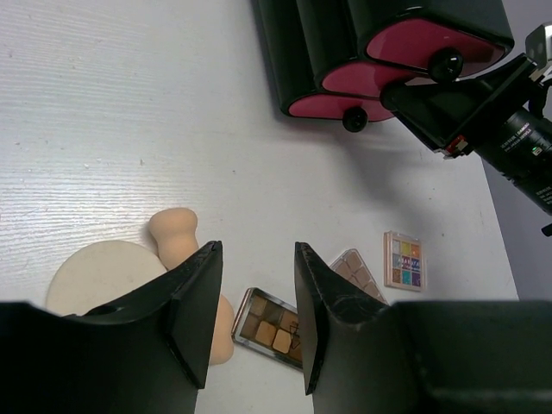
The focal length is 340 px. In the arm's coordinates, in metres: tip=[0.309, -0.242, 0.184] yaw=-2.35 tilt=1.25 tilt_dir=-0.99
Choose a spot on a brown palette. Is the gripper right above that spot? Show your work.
Brown palette: pixel (265, 328)
Going straight down, the gripper lands at: (155, 280)
Gap right in the picture ≈ 0.106 m
Gap up in the picture ≈ -0.039 m
Picture right, in the arm's axes = (cos(yaw), sin(yaw)) = (cos(-2.35), sin(-2.35)) = (-0.703, -0.711)
Picture up, in the arm's axes = (-sin(yaw), cos(yaw)) = (0.711, -0.703)
Move = gap right × picture right + gap up × picture up = 0.106 × (-0.703, -0.711) + (-0.039) × (0.711, -0.703) = (-0.102, -0.048) m
Goal = tip + move = (0.309, -0.242) + (-0.102, -0.048) = (0.207, -0.290) m
Distance to move = √((-0.102)² + (-0.048)²) = 0.113 m
Lined up (within 0.02 m)? 0.113 ≥ 0.02, so no
